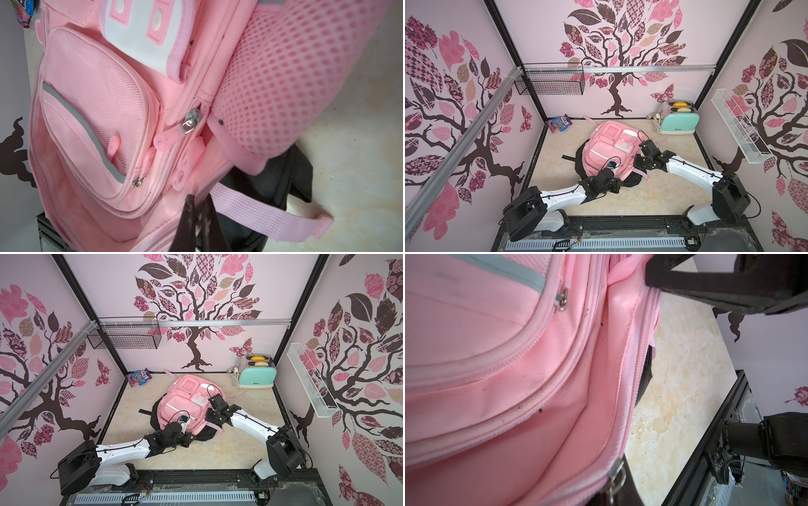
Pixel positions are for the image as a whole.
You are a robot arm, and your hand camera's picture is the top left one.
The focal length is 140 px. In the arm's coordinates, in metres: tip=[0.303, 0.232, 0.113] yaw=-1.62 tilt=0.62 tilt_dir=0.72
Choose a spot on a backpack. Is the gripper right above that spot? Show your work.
Backpack: at (91, 91)
Spot straight below the gripper: (204, 195)
Gap right in the picture ≈ -0.139 m
Gap up in the picture ≈ 0.080 m
Picture right, in the arm's axes = (cos(yaw), sin(yaw)) = (cos(-1.62), sin(-1.62)) = (-0.049, -0.999)
Picture up, in the arm's axes = (-sin(yaw), cos(yaw)) = (0.999, -0.049)
Move = gap right × picture right + gap up × picture up = -0.139 × (-0.049, -0.999) + 0.080 × (0.999, -0.049) = (0.087, 0.135) m
Target = tip + move = (0.303, 0.232) + (0.087, 0.135) = (0.390, 0.367) m
Distance to move = √(0.087² + 0.135²) = 0.161 m
Lined up (within 0.02 m)? 0.161 ≥ 0.02, so no
